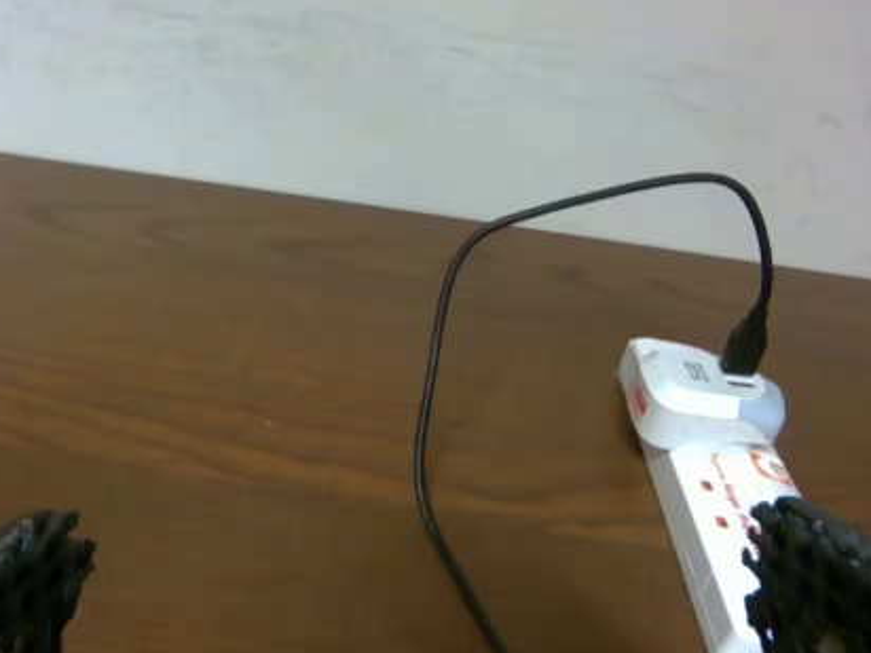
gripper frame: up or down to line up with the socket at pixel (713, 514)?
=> down
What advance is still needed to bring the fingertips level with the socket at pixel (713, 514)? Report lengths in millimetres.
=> 168 millimetres
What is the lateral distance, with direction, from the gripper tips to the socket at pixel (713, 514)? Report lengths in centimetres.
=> 13.8 centimetres to the right
